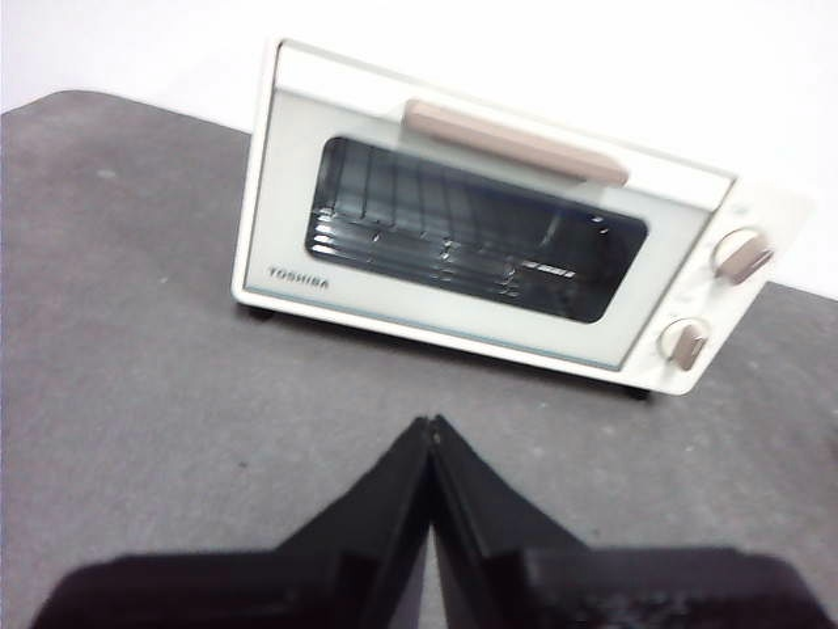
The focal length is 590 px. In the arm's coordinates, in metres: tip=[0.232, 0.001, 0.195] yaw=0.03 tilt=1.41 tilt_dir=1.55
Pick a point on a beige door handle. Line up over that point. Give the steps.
Beige door handle: pixel (440, 123)
Spot straight below the gripper: below the picture
Offset right in the picture: about 0.001 m
Offset up in the picture: about 0.249 m
Picture right, in the arm's axes = (cos(yaw), sin(yaw)) = (cos(0.03), sin(0.03)) = (1.000, 0.030)
Picture up, in the arm's axes = (-sin(yaw), cos(yaw)) = (-0.030, 1.000)
Move = offset right * picture right + offset up * picture up = 0.001 * (1.000, 0.030) + 0.249 * (-0.030, 1.000) = (-0.006, 0.249) m
New position = tip + move = (0.232, 0.001) + (-0.006, 0.249) = (0.226, 0.250) m
Length of the move = sqrt((-0.006)^2 + 0.249^2) = 0.249 m
Lined up before moving (within 0.02 m)? 0.249 >= 0.02, so no
